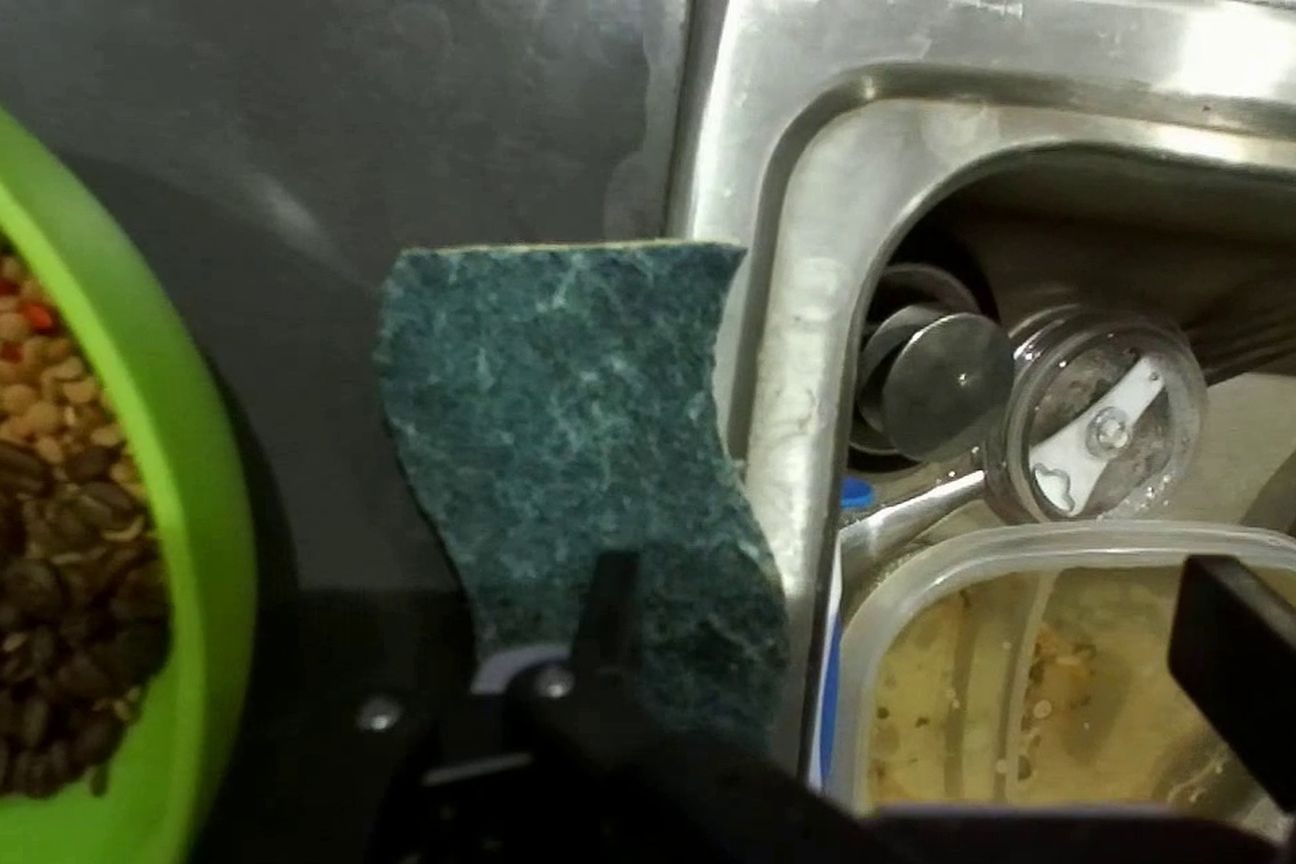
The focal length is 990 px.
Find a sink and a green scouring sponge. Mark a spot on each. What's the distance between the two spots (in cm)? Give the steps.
Sink: pixel (797, 349), depth ~ 21.7 cm
Green scouring sponge: pixel (567, 376), depth ~ 19.0 cm
Difference across the image ~ 4.7 cm
Depth difference = 21.7 - 19.0 = 2.7 cm
Total distance = sqrt(difference across the image**2 + depth difference**2) = sqrt(4.7**2 + 2.7**2) = 5.4 cm
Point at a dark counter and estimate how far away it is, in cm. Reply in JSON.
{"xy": [513, 108], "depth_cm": 19.8}
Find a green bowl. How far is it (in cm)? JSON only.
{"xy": [192, 460], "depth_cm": 12.9}
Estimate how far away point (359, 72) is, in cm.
19.2
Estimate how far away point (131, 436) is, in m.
0.117
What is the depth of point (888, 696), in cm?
37.1
